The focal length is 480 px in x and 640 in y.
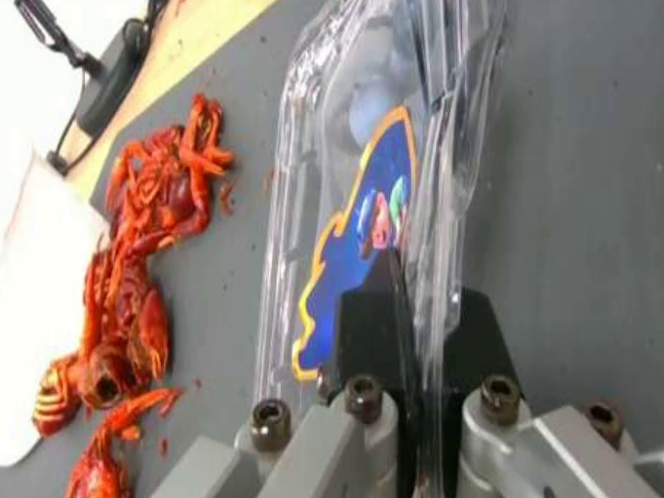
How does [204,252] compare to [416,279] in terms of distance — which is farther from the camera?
[204,252]

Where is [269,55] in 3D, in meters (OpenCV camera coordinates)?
(-0.048, -0.114, 0.378)

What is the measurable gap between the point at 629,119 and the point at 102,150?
2.045 ft

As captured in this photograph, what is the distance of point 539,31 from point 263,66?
23.5cm

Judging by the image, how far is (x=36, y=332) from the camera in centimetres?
37.5

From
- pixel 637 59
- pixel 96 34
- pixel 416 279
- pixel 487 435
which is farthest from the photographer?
pixel 96 34

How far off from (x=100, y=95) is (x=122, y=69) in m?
0.039

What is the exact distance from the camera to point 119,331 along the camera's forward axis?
0.341 meters

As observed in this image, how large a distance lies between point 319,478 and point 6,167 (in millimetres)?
417

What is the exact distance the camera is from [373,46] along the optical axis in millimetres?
160

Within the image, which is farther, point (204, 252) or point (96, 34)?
point (96, 34)

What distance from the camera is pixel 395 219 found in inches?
5.48

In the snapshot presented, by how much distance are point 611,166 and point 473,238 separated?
0.051m

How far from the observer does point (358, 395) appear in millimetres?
91

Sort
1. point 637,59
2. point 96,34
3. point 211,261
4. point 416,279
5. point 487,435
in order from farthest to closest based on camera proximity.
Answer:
1. point 96,34
2. point 211,261
3. point 637,59
4. point 416,279
5. point 487,435

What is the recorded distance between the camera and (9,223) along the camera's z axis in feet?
1.205

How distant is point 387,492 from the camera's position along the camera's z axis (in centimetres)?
9.2

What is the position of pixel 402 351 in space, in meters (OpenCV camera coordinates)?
(0.016, 0.017, 0.105)

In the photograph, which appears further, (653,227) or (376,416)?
(653,227)

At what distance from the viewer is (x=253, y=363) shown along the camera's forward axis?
244 millimetres

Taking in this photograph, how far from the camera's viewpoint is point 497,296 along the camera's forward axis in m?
0.164

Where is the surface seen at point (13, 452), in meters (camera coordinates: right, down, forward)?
(-0.258, 0.124, 0.396)

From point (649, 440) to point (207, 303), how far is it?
0.245 metres
